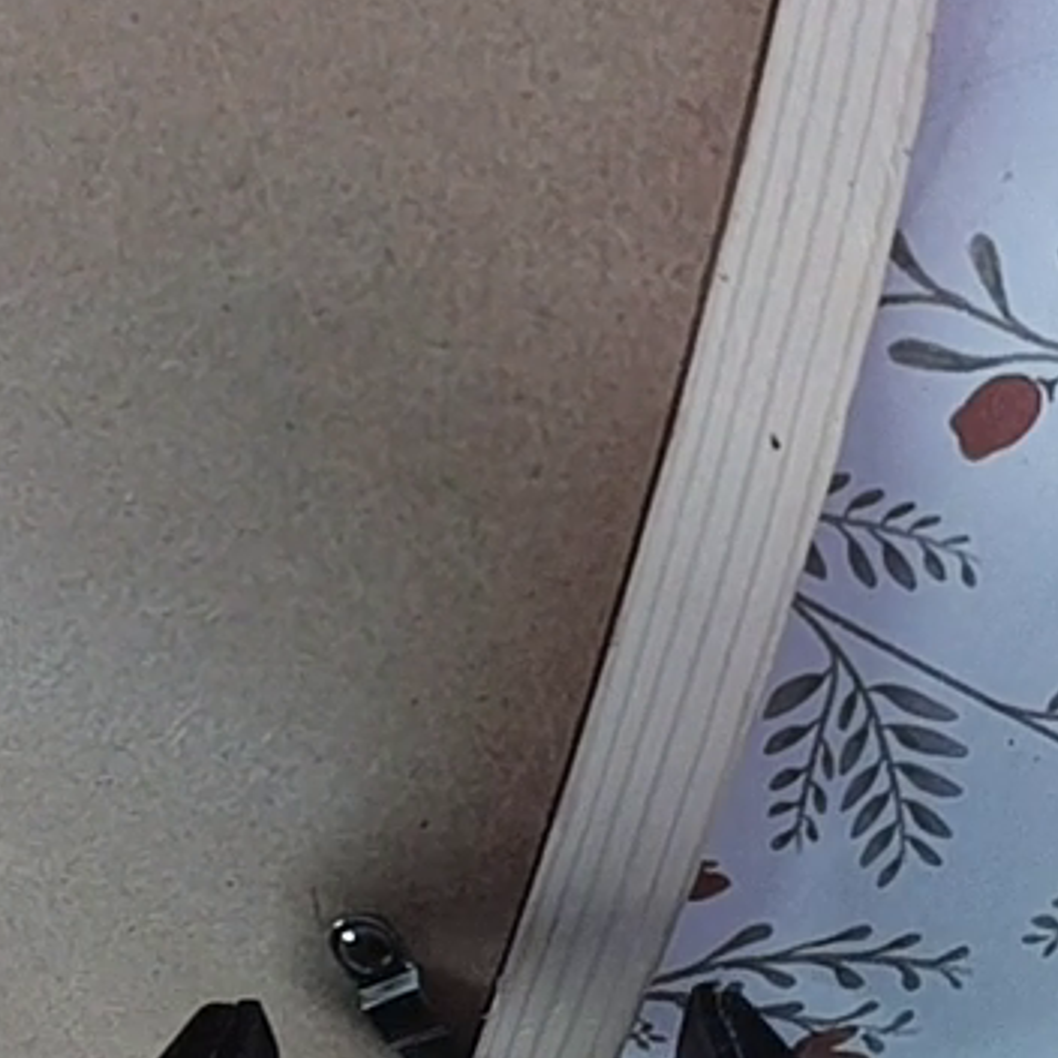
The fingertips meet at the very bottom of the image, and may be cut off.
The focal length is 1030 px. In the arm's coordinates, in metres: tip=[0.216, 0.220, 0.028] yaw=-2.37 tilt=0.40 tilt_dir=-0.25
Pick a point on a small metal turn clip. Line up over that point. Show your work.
Small metal turn clip: pixel (368, 948)
Spot straight below the gripper: (475, 1035)
Error right in the image ≈ -0.014 m
Error up in the image ≈ 0.004 m
Image right, in the arm's axes = (cos(yaw), sin(yaw)) = (cos(-2.37), sin(-2.37)) = (-0.717, -0.697)
Image up, in the arm's axes = (-sin(yaw), cos(yaw)) = (0.697, -0.717)
Move = error right · image right + error up · image up = -0.014 · (-0.717, -0.697) + 0.004 · (0.697, -0.717) = (0.013, 0.007) m
Goal = tip + move = (0.216, 0.220) + (0.013, 0.007) = (0.229, 0.227) m
Distance to move = √(0.013² + 0.007²) = 0.015 m
Lined up before moving (within 0.02 m)? 0.015 < 0.02, so yes
